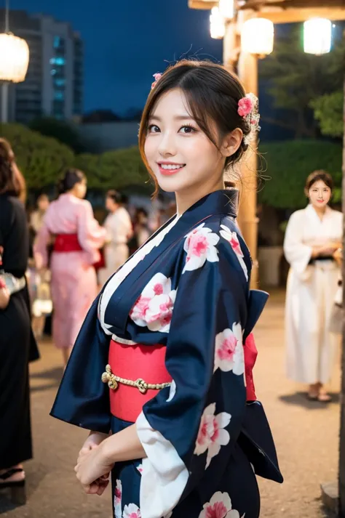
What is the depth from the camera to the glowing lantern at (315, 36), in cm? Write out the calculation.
Edges: (317, 17), (317, 55)
Real size across the view ≈ 24.8 cm
Apparent size = 55 - 17 = 38 px
Focal length ≈ 710 px
Distance from the camera = focal length · real size / apparent size = 710 · 24.8 / 38 = 463.4 cm
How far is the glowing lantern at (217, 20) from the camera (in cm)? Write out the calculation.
Edges: (217, 6), (217, 39)
Real size across the view ≈ 33.8 cm
Apparent size = 39 - 6 = 33 px
Distance from the camera = focal length · real size / apparent size = 710 · 33.8 / 33 = 727.2 cm
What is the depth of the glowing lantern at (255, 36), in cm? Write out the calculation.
Edges: (257, 17), (257, 55)
Real size across the view ≈ 32.7 cm
Apparent size = 55 - 17 = 38 px
Distance from the camera = focal length · real size / apparent size = 710 · 32.7 / 38 = 611.0 cm
